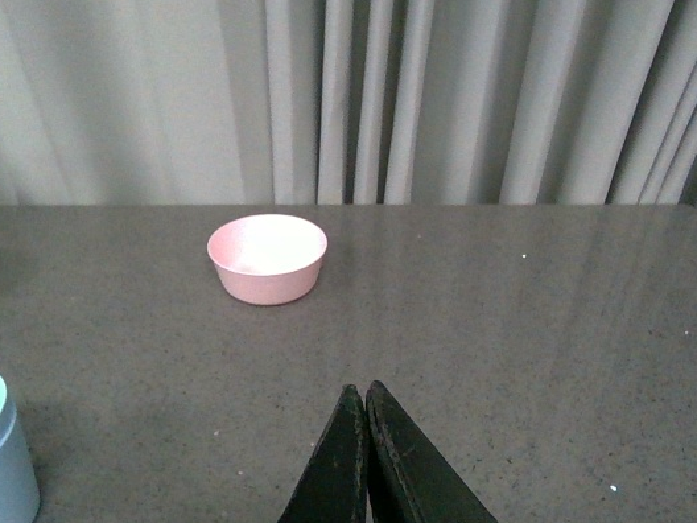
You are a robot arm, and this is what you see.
measured depth of point (607, 31)	0.63m
point (354, 24) camera distance	0.60m
depth at point (197, 119)	0.66m
lens-to-point (222, 222) distance	0.68m
deeper of point (568, 439) and point (81, 227)	point (81, 227)
depth of point (280, 210)	0.72m
3D dist point (354, 24) to point (222, 222)	0.29m
